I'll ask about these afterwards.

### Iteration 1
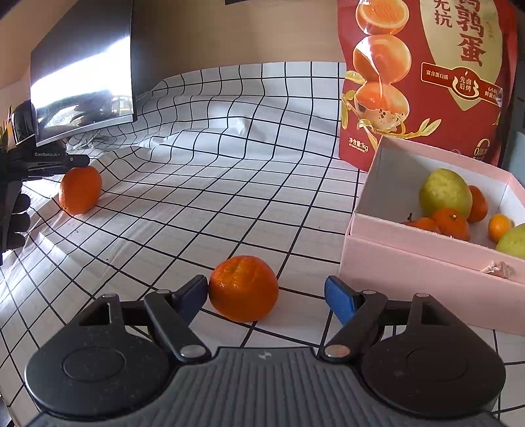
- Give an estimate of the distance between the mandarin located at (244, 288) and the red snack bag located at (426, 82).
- 11.9 inches

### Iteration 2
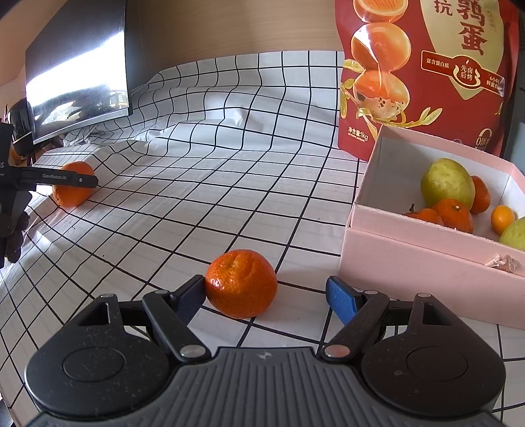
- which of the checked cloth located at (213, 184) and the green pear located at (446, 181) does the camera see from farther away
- the checked cloth
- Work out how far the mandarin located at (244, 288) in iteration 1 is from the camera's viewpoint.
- 4.7 inches
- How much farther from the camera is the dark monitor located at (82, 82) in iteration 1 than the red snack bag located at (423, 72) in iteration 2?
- 7.7 inches
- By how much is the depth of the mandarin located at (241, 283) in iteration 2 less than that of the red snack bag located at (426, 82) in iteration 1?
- 3.5 inches
